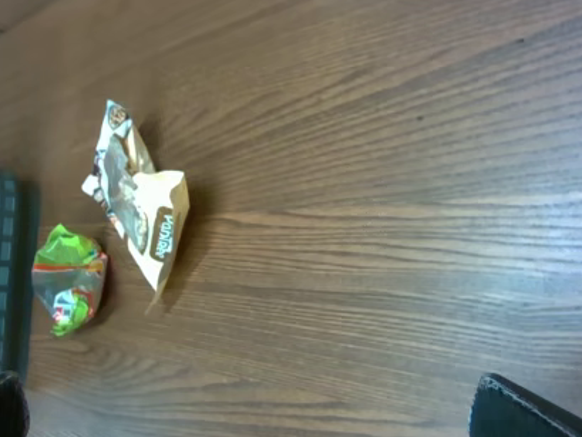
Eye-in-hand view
Prompt: what sideways move puts the gripper in line with the packet near 141,194?
[1] right by 113 millimeters [2] left by 113 millimeters
Response: [2] left by 113 millimeters

Prompt: How much does the wrist need to advance for the fingertips to be even with the packet near 141,194?
[1] 196 millimeters [2] 388 millimeters [3] 770 millimeters [4] 99 millimeters
Response: [2] 388 millimeters

